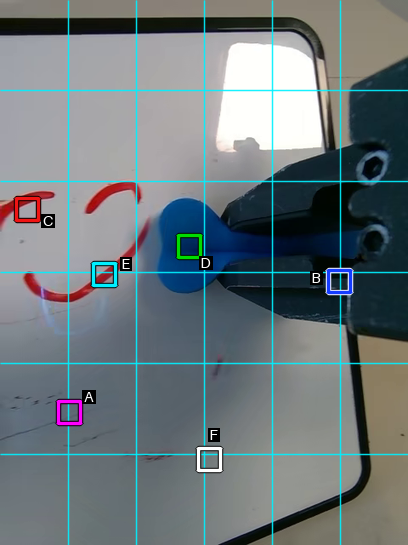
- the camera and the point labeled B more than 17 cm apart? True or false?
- False.
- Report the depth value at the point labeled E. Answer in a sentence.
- From the lens, the point labeled E is about 12.3 cm away.
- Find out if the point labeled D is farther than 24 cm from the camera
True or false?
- False.
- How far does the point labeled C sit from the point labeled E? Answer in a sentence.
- Taking depth into account, the point labeled E and the point labeled C are 3.4 cm apart.
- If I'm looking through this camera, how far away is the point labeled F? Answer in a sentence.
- The camera sees the point labeled F at a depth of 13.5 cm.
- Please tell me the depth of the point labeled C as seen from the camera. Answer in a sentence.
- The z-distance from the camera to the point labeled C is 11.6 cm.
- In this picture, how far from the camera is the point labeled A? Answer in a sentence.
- From where the picture was taken, the point labeled A is about 12.1 cm away.
